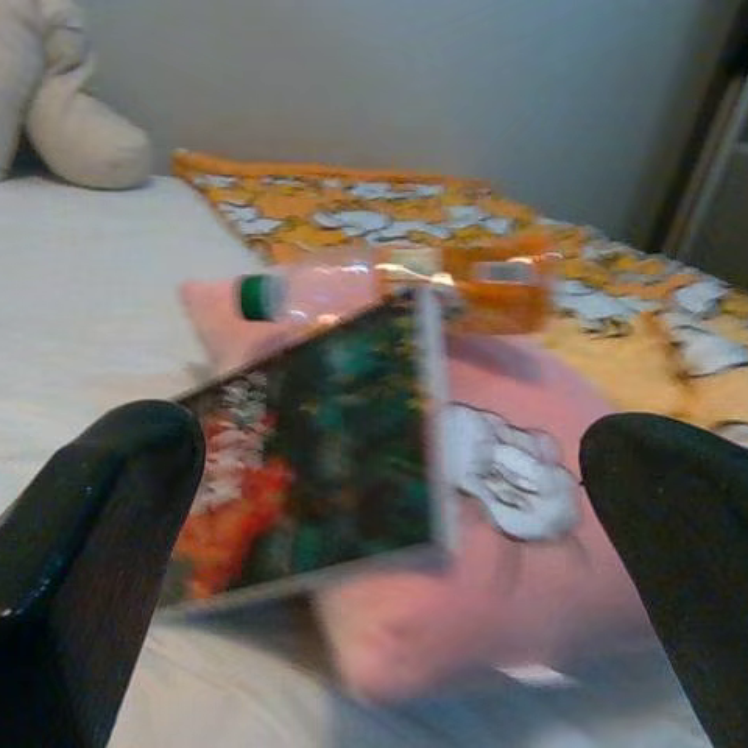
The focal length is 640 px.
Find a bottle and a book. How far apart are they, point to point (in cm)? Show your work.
Bottle: at (491, 284), depth: about 32.8 cm
Book: at (321, 486), depth: about 29.8 cm
Offset in the image plane: about 13.2 cm
Depth offset = 32.8 - 29.8 = 3.0 cm
Total distance = sqrt(offset in the image plane^2 + depth offset^2) = sqrt(13.2^2 + 3.0^2) = 13.5 cm
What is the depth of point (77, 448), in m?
0.08
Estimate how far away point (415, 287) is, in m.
0.33
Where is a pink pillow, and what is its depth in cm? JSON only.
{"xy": [513, 603], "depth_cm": 25.4}
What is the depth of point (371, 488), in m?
0.28
